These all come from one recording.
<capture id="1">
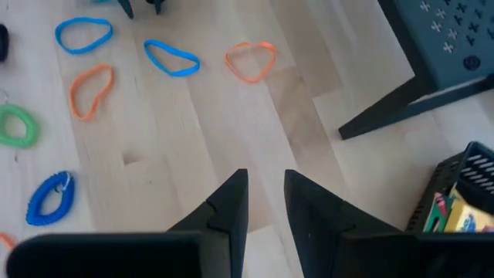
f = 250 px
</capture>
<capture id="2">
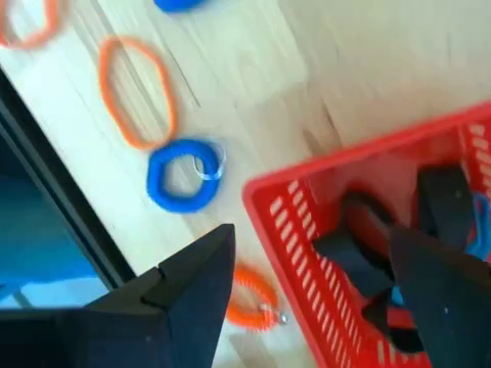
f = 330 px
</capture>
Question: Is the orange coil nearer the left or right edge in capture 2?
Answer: left

